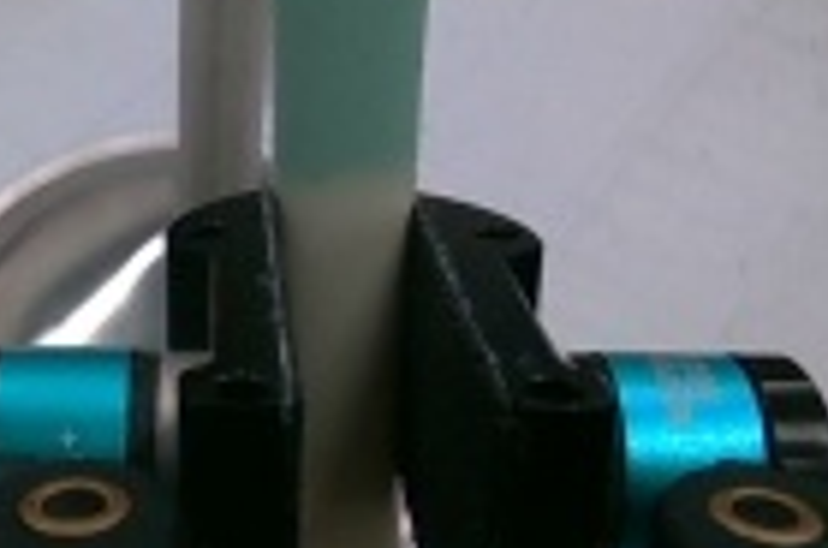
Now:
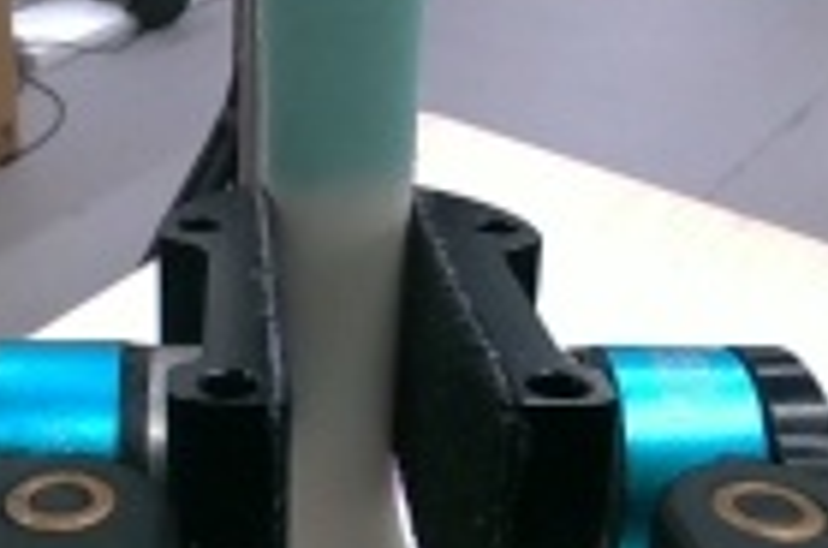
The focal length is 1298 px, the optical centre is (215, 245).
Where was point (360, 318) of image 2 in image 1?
moved
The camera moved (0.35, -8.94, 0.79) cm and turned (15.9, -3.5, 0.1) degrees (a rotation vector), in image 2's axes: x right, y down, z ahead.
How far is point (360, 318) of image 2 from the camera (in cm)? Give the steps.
In image 1: it moved, so can't triangulate
Depth ~ 10.5 cm
